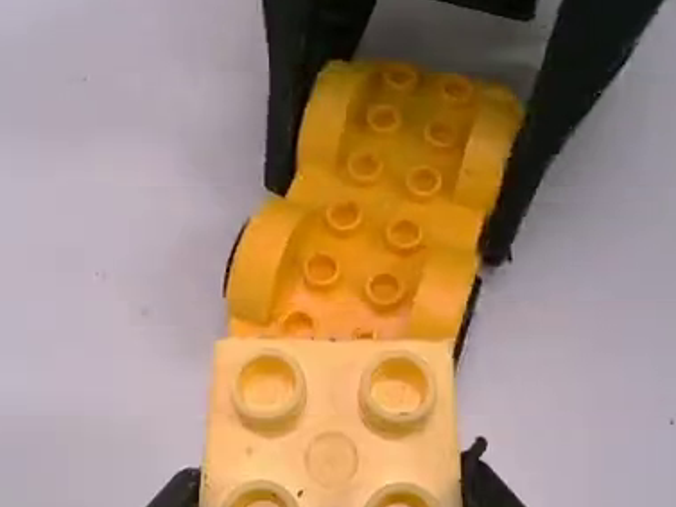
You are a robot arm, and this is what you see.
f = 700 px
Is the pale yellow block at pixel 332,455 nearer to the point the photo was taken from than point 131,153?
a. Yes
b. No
a

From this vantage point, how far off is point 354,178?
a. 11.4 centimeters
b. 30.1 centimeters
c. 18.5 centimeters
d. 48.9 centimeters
c

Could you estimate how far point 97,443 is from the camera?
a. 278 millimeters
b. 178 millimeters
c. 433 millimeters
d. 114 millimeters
b

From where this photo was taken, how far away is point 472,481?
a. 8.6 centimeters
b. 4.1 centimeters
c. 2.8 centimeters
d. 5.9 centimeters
a

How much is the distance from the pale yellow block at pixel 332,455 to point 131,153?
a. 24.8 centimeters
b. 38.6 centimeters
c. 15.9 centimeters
c

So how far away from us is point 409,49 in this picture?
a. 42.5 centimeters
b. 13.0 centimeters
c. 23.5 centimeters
c

